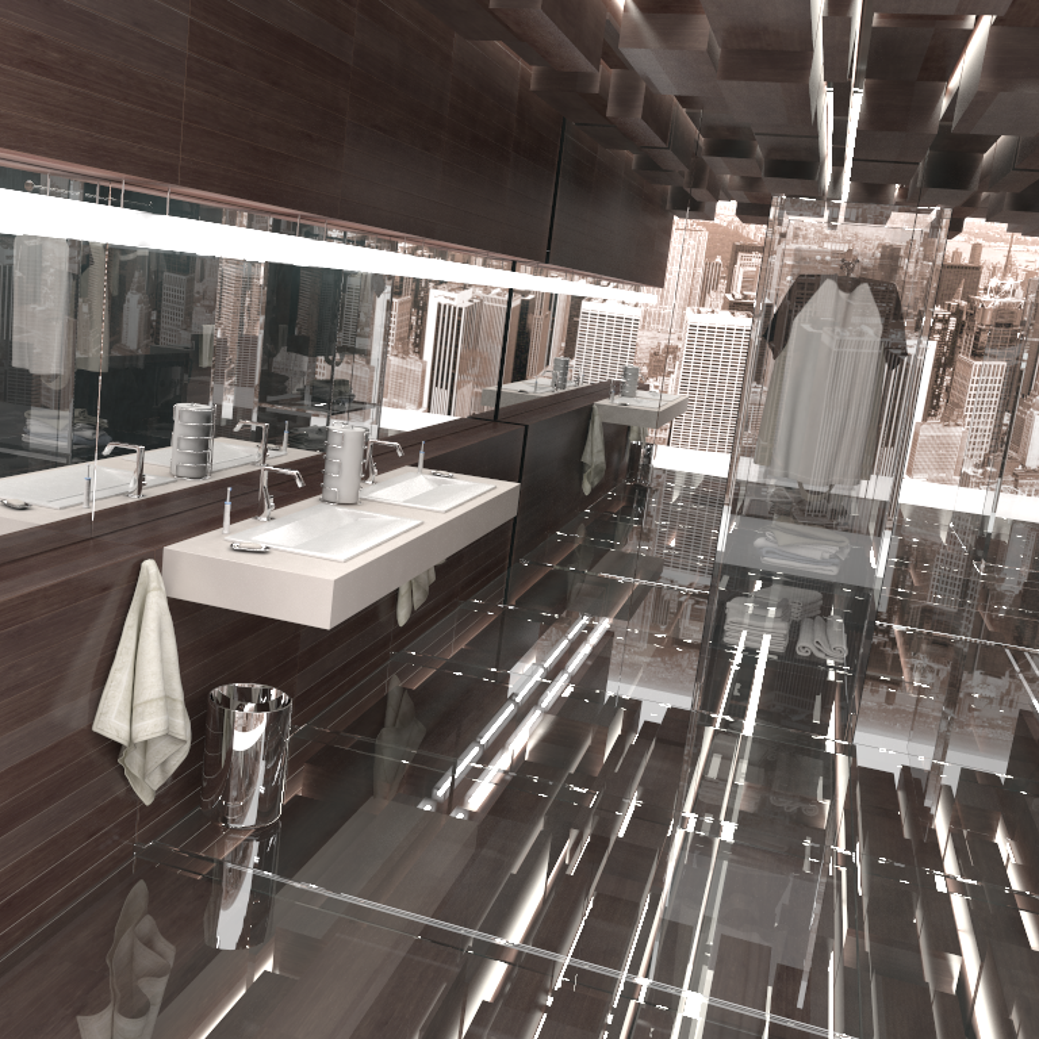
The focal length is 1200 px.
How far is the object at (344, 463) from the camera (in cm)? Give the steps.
Edge pixels: (348, 424), (339, 503)
Actual size ≈ 26.8 cm
Apparent size = √((348 - 339)² + (503 - 424)²) = 80 px
Distance = focal length · actual size / apparent size = 1200 · 26.8 / 80 = 402.0 cm
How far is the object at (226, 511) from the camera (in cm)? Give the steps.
Edge pixels: (228, 487), (225, 535)
Actual size ≈ 13.4 cm
Apparent size = √((228 - 225)² + (535 - 487)²) = 48 px
Distance = focal length · actual size / apparent size = 1200 · 13.4 / 48 = 335.0 cm
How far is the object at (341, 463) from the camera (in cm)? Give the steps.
Edge pixels: (349, 423), (340, 504)
Actual size ≈ 27.2 cm
Apparent size = √((349 - 340)² + (504 - 423)²) = 81 px
Distance = focal length · actual size / apparent size = 1200 · 27.2 / 81 = 403.0 cm
